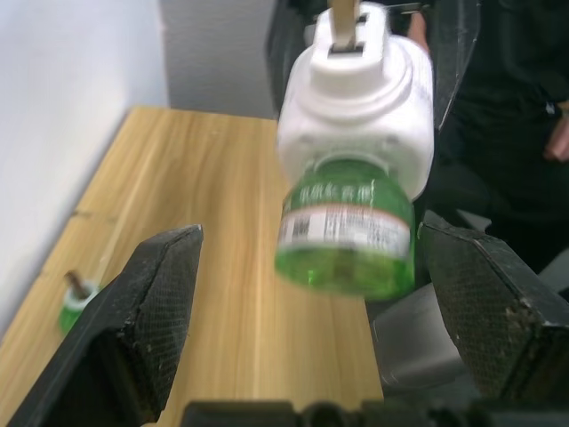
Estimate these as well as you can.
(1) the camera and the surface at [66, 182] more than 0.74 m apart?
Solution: Nope
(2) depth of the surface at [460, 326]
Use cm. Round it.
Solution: 8 cm
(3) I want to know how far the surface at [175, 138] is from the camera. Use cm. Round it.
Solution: 45 cm
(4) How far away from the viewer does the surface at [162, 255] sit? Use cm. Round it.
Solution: 8 cm
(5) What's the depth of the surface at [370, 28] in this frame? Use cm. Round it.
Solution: 10 cm
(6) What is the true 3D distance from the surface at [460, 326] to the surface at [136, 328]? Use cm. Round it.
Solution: 7 cm
